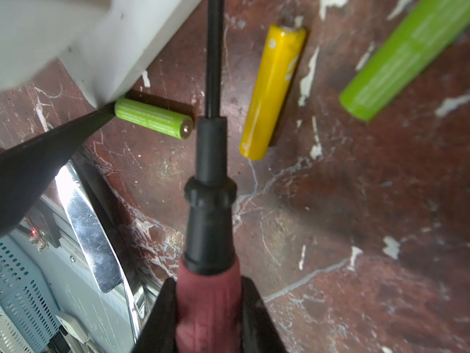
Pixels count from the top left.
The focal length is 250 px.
the yellow battery @ <285, 40> len: 43 millimeters
camera range to the green battery @ <173, 124>: 109 millimeters
the yellow battery @ <285, 40> to the green battery @ <173, 124> straight line: 57 millimeters
